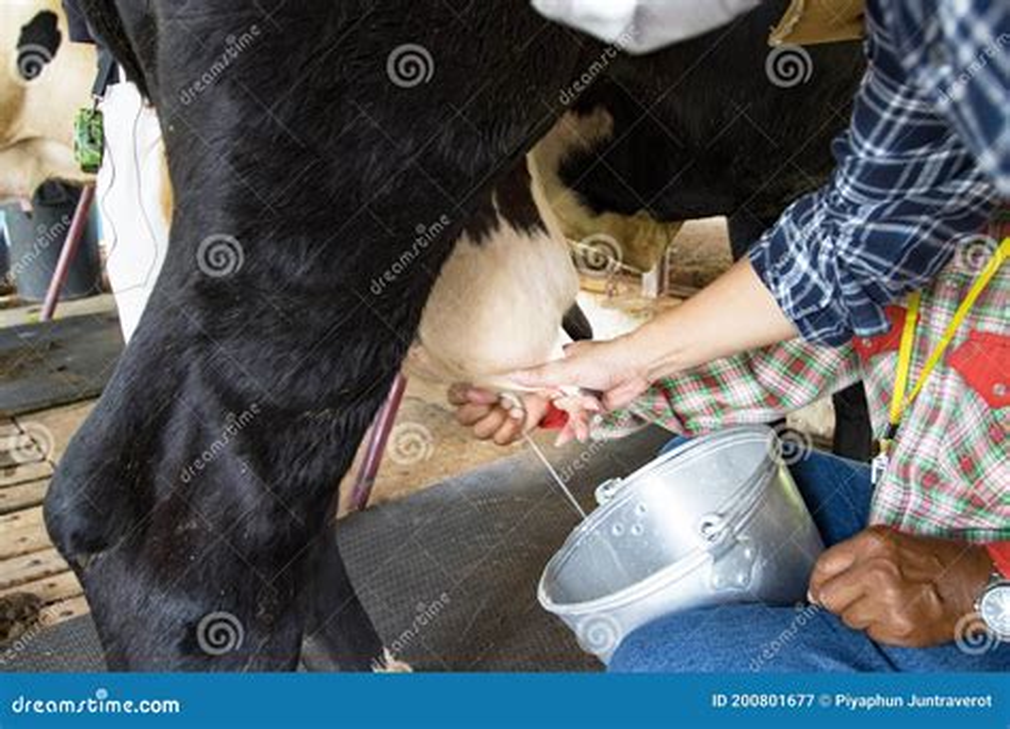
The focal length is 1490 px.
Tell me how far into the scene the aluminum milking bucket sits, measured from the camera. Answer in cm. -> 153
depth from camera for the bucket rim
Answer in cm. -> 138
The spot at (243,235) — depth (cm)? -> 138
